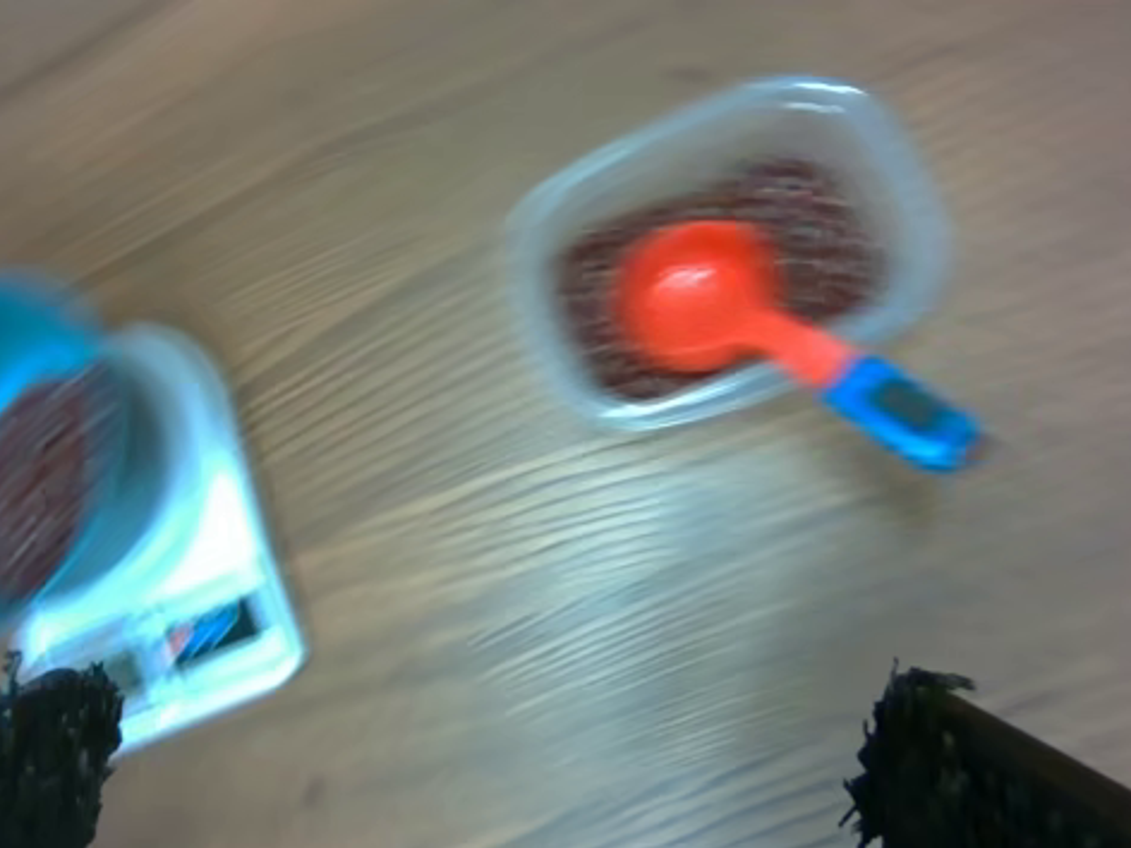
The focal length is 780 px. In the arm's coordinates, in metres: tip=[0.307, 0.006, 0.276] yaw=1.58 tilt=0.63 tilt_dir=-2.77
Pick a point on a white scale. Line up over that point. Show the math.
White scale: pixel (178, 619)
Where the gripper would land: (651, 592)
Error right in the picture ~ -0.245 m
Error up in the picture ~ -0.020 m
Picture right, in the arm's axes = (cos(yaw), sin(yaw)) = (cos(1.58), sin(1.58)) = (-0.009, 1.000)
Picture up, in the arm's axes = (-sin(yaw), cos(yaw)) = (-1.000, -0.009)
Move = error right * picture right + error up * picture up = -0.245 * (-0.009, 1.000) + (-0.020) * (-1.000, -0.009) = (0.022, -0.245) m
New position = tip + move = (0.307, 0.006) + (0.022, -0.245) = (0.329, -0.239) m
Length of the move = sqrt(0.022**2 + (-0.245)**2) = 0.246 m
Lined up to begin with (within 0.02 m)? 0.246 >= 0.02, so no
